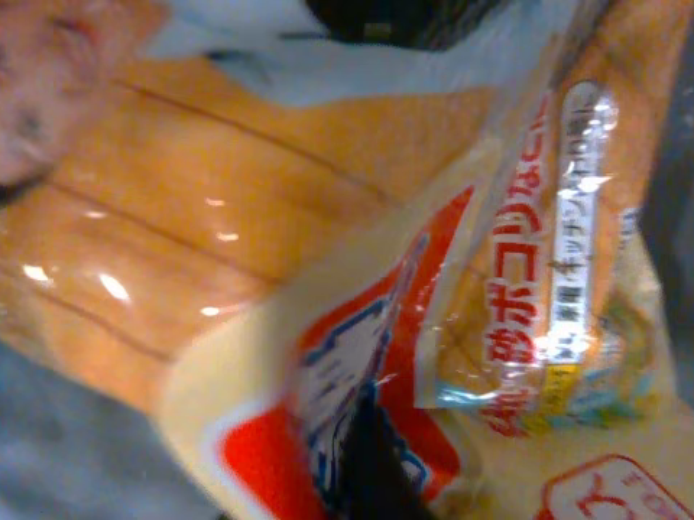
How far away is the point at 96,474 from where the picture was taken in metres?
0.119

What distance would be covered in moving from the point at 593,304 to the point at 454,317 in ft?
0.100

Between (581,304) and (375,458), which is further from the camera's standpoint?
(581,304)

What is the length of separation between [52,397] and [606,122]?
14.1cm

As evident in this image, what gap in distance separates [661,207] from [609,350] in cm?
3.3

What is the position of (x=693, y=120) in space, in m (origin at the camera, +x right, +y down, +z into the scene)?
(0.070, -0.028, 0.096)

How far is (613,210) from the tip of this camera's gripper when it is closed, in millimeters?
76

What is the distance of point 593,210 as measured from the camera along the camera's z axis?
10.1 cm

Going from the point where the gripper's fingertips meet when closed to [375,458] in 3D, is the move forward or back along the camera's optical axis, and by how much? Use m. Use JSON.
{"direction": "back", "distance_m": 0.025}

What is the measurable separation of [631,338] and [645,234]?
0.080 feet

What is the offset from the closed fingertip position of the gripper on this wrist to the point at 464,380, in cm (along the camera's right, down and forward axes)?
(3.1, -0.6, 1.3)

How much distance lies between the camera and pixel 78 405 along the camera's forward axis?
0.370 ft

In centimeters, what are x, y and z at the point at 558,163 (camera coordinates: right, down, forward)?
(4.5, -2.0, 10.0)

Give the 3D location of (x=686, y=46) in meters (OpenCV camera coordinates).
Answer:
(0.065, -0.041, 0.092)

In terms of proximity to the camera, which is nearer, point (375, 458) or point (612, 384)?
point (375, 458)

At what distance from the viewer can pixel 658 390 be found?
0.113m

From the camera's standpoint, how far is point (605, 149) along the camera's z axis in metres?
0.099

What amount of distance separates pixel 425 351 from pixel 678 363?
2.40 inches

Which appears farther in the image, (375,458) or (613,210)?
(613,210)

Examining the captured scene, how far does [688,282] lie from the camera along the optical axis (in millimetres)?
106

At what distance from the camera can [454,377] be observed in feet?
0.355

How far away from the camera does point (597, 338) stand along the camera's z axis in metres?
0.107

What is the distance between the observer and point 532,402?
4.22 inches

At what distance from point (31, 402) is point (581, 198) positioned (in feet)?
0.450
